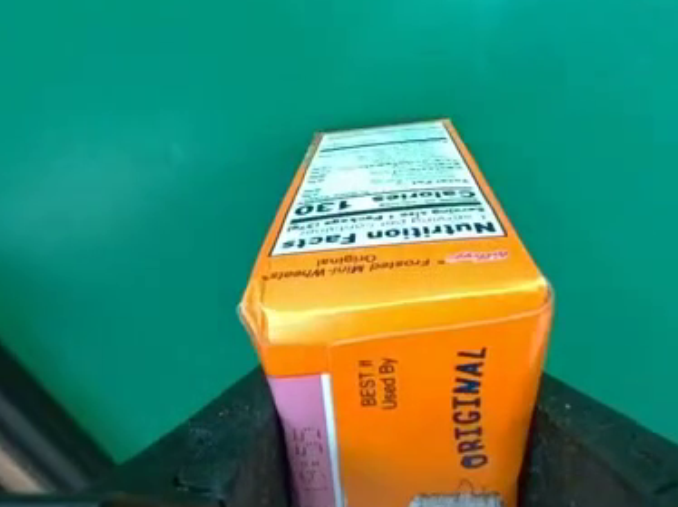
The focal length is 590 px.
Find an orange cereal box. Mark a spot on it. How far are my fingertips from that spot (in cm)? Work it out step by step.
Where the fingertips would meet: pixel (393, 374), depth ≈ 11.0 cm
Orange cereal box: pixel (401, 319), depth ≈ 7.2 cm
Ahead = object depth − fingertip depth = 7.2 − 11.0 = -3.8 cm
Right of the fingertips ≈ -0.2 cm
Down from the fingertips ≈ -1.3 cm
Total distance = √(ahead² + right² + down²) = √((-3.8)² + (-0.2)² + (-1.3)²) = 4.0 cm
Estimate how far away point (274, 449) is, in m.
0.076
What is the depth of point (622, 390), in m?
0.247
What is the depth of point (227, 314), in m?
0.225
